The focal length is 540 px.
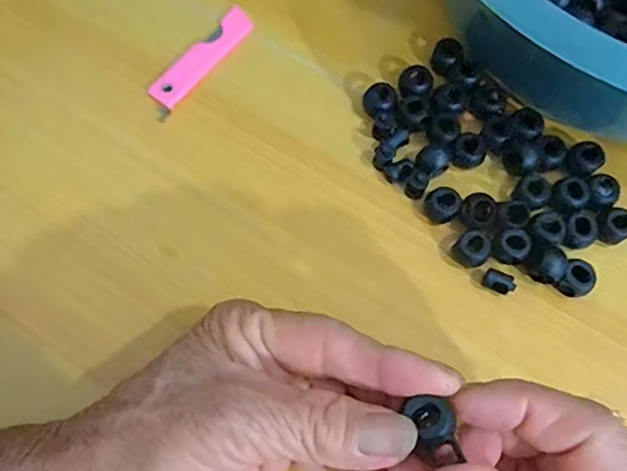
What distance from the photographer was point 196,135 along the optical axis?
0.928 ft

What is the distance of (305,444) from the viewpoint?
0.16 metres

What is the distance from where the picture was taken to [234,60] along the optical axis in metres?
0.30

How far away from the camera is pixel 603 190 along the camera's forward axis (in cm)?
26.6

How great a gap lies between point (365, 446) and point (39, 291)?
0.610 feet

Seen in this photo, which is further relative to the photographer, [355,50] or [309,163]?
[355,50]

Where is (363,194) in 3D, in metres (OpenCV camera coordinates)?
(0.025, -0.020, 0.276)

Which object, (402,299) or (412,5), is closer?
(402,299)

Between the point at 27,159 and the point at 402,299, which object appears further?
the point at 27,159

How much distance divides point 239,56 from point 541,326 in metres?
0.21

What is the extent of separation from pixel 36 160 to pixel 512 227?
28.1 cm

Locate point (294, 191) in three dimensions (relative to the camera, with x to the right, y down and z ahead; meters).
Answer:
(-0.010, -0.022, 0.274)

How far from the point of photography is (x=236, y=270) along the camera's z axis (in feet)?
0.86

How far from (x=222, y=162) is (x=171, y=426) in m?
0.15

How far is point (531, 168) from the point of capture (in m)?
0.27

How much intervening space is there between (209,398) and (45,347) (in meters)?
0.14

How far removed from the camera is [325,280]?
0.26m

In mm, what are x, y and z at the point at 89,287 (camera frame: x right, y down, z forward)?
(-110, 26, 261)

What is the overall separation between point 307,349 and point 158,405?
0.05m

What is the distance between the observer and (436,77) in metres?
0.29

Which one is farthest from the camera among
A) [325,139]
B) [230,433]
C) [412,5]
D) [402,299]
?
[412,5]

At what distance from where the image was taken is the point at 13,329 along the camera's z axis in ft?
0.85

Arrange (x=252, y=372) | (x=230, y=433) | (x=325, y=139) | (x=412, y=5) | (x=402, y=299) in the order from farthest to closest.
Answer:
(x=412, y=5), (x=325, y=139), (x=402, y=299), (x=252, y=372), (x=230, y=433)
